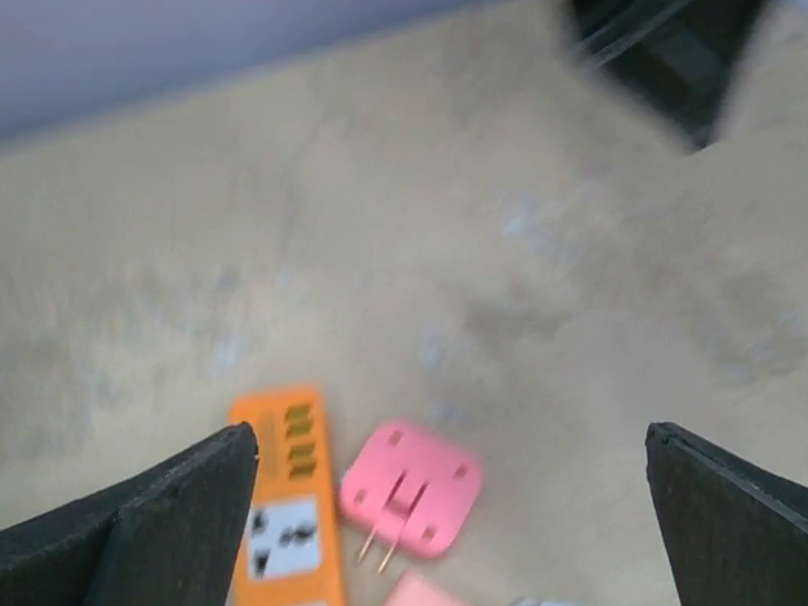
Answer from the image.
**which way to nudge the arm for the orange power strip, left or right**
left

**Is the pink plug seen at [413, 480] leftward or rightward of the gripper?**
left

**How far forward along the approach axis does the pink plug seen at [413, 480] sit relative to the gripper's fingertips, in centimetres? Roughly is fine.**
9

